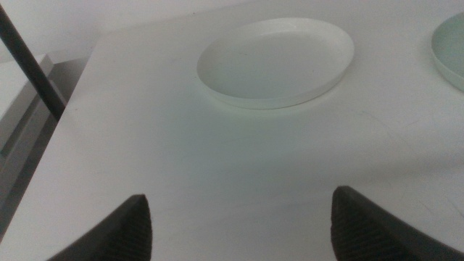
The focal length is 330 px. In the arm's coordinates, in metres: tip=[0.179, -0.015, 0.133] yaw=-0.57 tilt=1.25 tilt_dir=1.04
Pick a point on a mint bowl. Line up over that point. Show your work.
Mint bowl: at (452, 50)
Going straight down, the gripper lands: below the picture
Gap right in the picture: about 0.235 m
Gap up in the picture: about 0.268 m
Picture right, in the arm's axes = (cos(yaw), sin(yaw)) = (cos(-0.57), sin(-0.57)) = (0.842, -0.540)
Picture up, in the arm's axes = (-sin(yaw), cos(yaw)) = (0.540, 0.842)
Move = gap right * picture right + gap up * picture up = 0.235 * (0.842, -0.540) + 0.268 * (0.540, 0.842) = (0.343, 0.099) m
New position = tip + move = (0.179, -0.015) + (0.343, 0.099) = (0.522, 0.084) m
Length of the move = sqrt(0.343^2 + 0.099^2) = 0.357 m
Already lined up (within 0.02 m)? 0.357 >= 0.02, so no
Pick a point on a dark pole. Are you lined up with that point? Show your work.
Dark pole: at (30, 65)
Going straight down, the gripper lands: below the picture
Gap right in the picture: about -0.244 m
Gap up in the picture: about 0.273 m
Picture right, in the arm's axes = (cos(yaw), sin(yaw)) = (cos(-0.57), sin(-0.57)) = (0.842, -0.540)
Picture up, in the arm's axes = (-sin(yaw), cos(yaw)) = (0.540, 0.842)
Move = gap right * picture right + gap up * picture up = -0.244 * (0.842, -0.540) + 0.273 * (0.540, 0.842) = (-0.058, 0.362) m
New position = tip + move = (0.179, -0.015) + (-0.058, 0.362) = (0.121, 0.347) m
Length of the move = sqrt((-0.058)^2 + 0.362^2) = 0.367 m
Lined up (within 0.02 m)? 0.367 >= 0.02, so no
